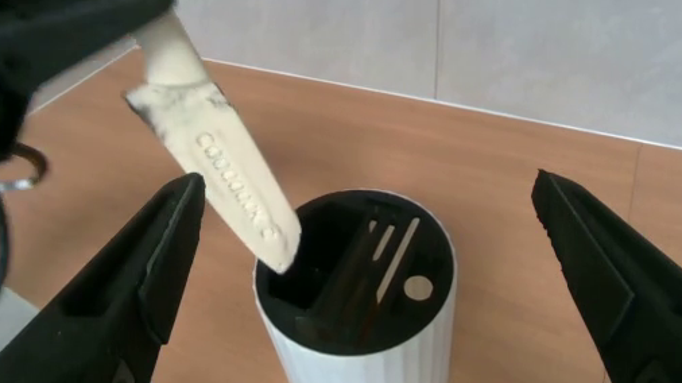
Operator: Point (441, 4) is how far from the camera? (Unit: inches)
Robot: 26.3
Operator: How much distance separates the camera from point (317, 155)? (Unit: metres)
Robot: 0.738
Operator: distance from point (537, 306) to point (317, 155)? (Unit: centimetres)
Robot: 40.6
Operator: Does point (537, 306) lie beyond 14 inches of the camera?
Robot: Yes.
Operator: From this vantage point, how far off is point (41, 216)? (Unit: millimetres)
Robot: 741
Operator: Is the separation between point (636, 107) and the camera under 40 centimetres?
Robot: No.
